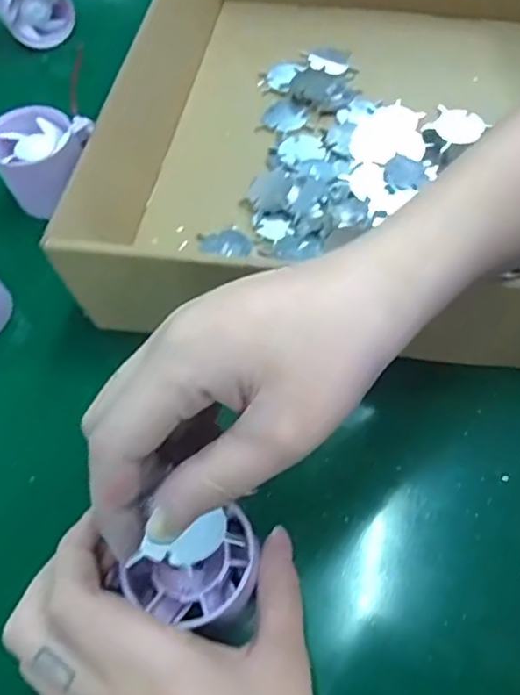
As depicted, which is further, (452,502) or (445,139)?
(445,139)

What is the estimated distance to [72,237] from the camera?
12.79 inches

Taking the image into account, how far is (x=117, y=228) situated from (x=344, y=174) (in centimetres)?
15.0

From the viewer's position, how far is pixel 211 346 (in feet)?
0.656

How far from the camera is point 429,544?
0.302 m

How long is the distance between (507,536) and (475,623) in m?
0.044

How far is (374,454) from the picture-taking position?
32.3 centimetres

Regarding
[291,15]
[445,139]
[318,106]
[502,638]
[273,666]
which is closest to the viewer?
[273,666]

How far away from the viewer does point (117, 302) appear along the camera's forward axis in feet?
1.155

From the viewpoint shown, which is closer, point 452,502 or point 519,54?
point 452,502

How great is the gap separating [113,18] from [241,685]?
214.5 cm

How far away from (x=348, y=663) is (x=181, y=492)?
0.123 m

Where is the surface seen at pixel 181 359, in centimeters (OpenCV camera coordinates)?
(-2.3, 0.3, 20.2)

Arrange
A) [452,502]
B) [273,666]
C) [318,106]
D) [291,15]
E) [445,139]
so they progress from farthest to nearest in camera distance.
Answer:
[291,15] > [318,106] > [445,139] > [452,502] > [273,666]

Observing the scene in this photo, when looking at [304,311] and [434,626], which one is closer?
[304,311]

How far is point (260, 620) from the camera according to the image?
261 mm

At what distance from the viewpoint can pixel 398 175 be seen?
0.392m

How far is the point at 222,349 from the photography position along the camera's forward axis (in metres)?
0.199

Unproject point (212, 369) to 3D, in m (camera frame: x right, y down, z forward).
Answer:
(-0.013, 0.006, 0.200)

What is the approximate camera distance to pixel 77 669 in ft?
0.794

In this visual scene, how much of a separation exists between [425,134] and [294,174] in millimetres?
99

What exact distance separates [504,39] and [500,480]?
15.04 inches

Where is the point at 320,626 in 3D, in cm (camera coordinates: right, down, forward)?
(2.9, 12.4, 28.2)
